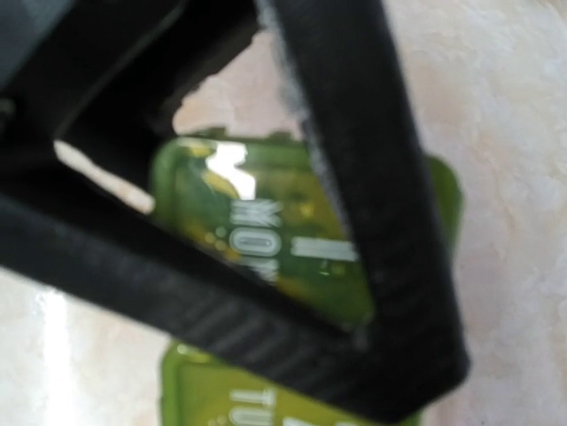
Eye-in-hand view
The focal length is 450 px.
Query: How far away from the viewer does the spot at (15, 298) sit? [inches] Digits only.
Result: 8.7
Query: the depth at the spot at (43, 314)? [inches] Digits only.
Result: 8.7
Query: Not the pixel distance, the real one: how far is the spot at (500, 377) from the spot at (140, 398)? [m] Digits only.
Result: 0.199
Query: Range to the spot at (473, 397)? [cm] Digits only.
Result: 23.2
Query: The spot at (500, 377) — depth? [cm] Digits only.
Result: 23.6
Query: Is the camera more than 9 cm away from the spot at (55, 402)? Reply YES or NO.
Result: YES
